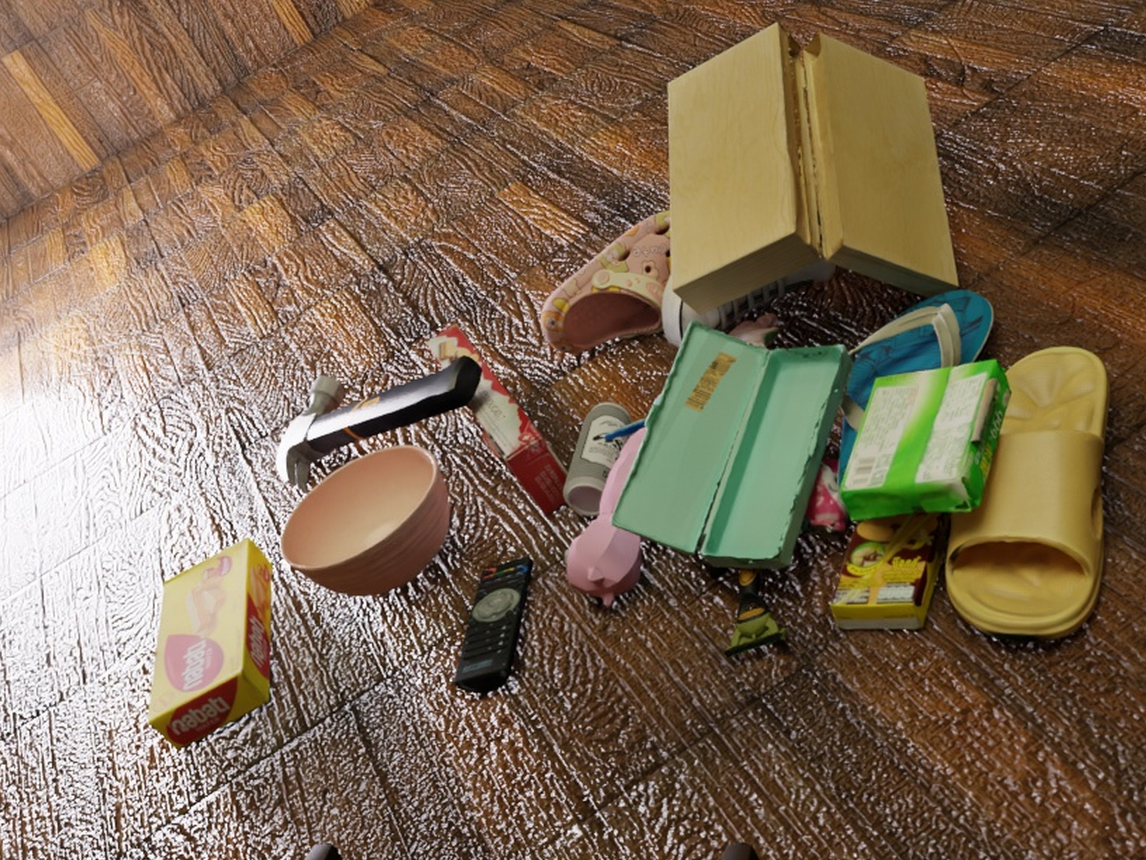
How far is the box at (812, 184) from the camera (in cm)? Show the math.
Opposite edges: (668, 167), (940, 167)
True size ~ 23.8 cm
Size in pixels = 940 - 668 = 272 px
Focal length ~ 1290 px
Distance = focal length * true size / size in pixels = 1290 * 23.8 / 272 = 112.9 cm
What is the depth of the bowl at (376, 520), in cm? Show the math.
Opposite edges: (285, 525), (450, 524)
True size ~ 14.2 cm
Size in pixels = sqrt((450 - 285)**2 + (525 - 524)**2) = 165 px
Distance = focal length * true size / size in pixels = 1290 * 14.2 / 165 = 111.0 cm
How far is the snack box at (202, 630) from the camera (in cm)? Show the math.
Opposite edges: (210, 557), (207, 735)
True size ~ 15.5 cm
Size in pixels = sqrt((210 - 207)**2 + (735 - 557)**2) = 178 px
Distance = focal length * true size / size in pixels = 1290 * 15.5 / 178 = 112.3 cm
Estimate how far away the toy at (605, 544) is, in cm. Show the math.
Opposite edges: (648, 431), (569, 583)
True size ~ 13.1 cm
Size in pixels = sqrt((648 - 569)**2 + (583 - 431)**2) = 171 px
Distance = focal length * true size / size in pixels = 1290 * 13.1 / 171 = 98.8 cm
